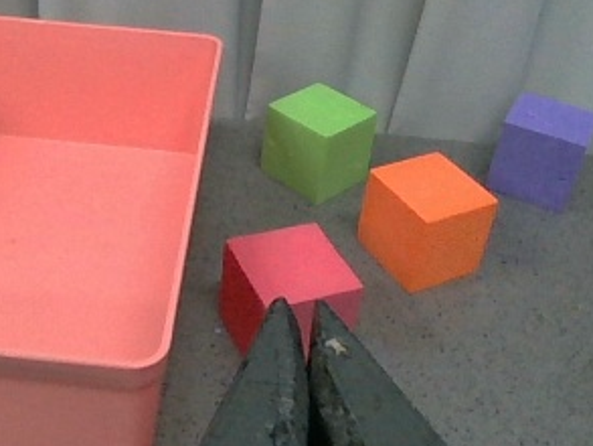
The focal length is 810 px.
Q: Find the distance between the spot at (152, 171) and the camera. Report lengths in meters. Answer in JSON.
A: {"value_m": 0.628}
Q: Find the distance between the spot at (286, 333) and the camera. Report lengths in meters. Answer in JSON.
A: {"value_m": 0.091}
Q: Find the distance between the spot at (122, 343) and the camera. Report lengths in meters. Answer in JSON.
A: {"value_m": 0.478}
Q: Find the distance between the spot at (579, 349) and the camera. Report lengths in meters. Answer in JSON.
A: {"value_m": 0.530}
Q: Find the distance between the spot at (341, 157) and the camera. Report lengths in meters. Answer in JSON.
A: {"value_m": 0.619}
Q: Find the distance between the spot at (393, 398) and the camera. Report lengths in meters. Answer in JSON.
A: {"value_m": 0.083}
